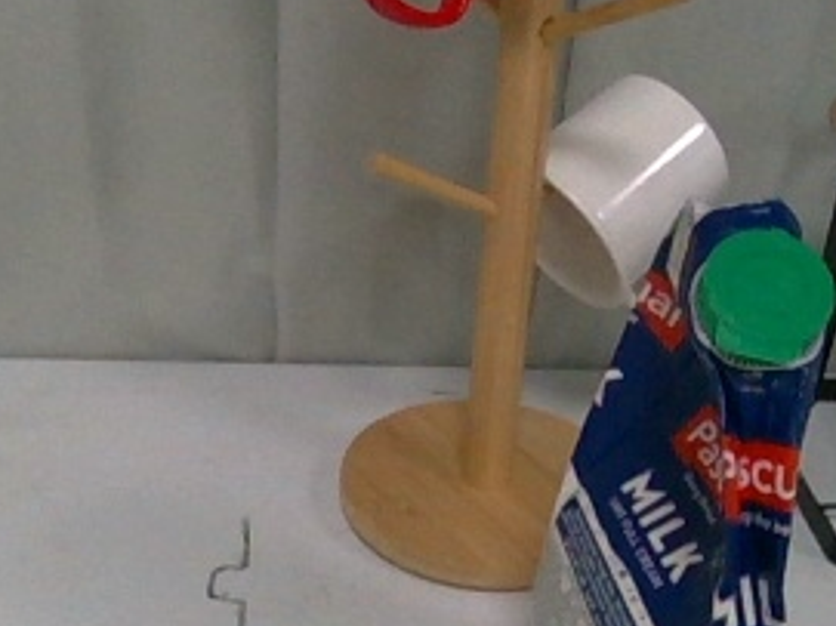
Q: Hey, can you tell me if the green cap @ (763, 303) is narrower than 70 mm?
(A) Yes
(B) No
A: (A) Yes
Q: select left or right: which way must the green cap @ (763, 303) move to be horizontally centred in the image?
(A) right
(B) left
A: (B) left
